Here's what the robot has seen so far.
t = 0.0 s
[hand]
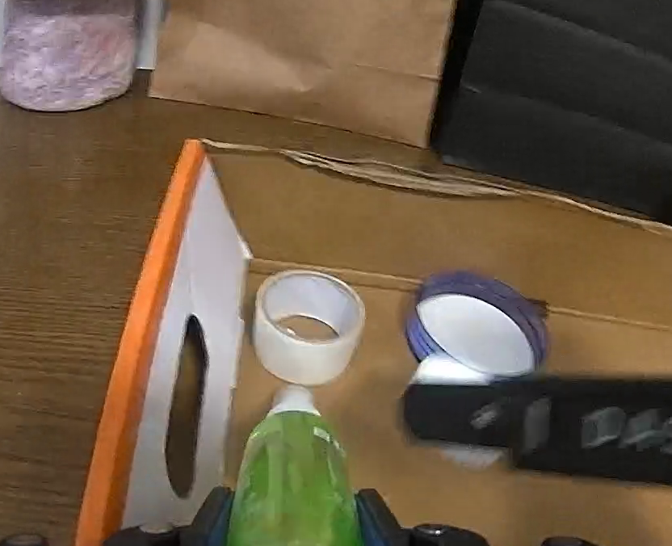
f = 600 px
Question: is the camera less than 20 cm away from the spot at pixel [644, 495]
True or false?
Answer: False

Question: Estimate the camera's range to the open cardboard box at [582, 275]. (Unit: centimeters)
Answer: 30.8 cm

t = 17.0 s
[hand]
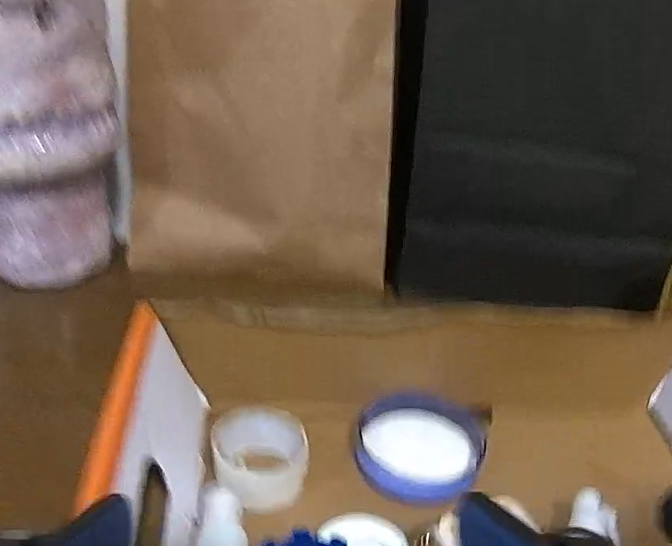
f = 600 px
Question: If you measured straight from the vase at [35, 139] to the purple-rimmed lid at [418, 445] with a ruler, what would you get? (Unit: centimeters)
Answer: 32.0 cm

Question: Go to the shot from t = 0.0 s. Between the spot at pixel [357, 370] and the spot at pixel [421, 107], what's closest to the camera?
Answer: The spot at pixel [357, 370]

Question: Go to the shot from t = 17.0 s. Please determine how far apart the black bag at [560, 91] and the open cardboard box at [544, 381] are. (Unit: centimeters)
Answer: 21.0 cm

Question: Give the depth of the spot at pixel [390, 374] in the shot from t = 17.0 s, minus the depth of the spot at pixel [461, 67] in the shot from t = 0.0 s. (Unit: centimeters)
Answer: -7.0 cm

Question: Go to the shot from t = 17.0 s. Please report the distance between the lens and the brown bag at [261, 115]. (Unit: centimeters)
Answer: 43.5 cm

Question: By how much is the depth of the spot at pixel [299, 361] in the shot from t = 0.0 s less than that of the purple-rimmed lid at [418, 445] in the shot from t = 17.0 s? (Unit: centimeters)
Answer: 5.7 cm

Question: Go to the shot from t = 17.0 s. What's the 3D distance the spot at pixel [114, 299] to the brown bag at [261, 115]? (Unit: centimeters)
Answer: 17.4 cm

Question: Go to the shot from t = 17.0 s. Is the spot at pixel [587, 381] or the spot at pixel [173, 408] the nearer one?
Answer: The spot at pixel [173, 408]

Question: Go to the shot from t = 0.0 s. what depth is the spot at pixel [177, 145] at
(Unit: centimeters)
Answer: 38.0 cm

